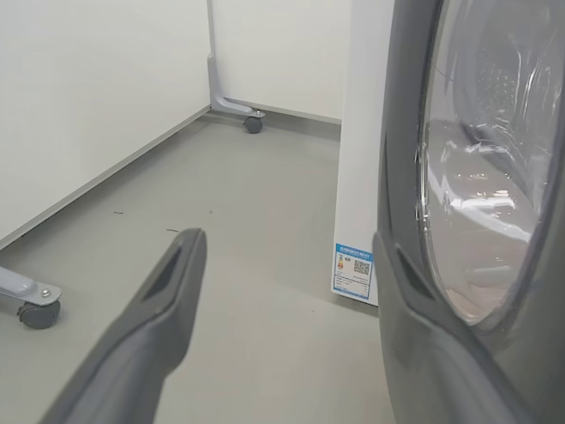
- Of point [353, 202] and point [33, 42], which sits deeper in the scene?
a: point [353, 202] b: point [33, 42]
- b
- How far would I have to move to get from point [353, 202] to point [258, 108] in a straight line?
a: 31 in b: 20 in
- a
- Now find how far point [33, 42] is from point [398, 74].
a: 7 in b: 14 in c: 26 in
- c
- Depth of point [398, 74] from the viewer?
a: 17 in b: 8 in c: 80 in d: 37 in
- a
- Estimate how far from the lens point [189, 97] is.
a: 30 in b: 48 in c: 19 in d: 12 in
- b
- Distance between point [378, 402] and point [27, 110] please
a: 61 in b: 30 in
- b
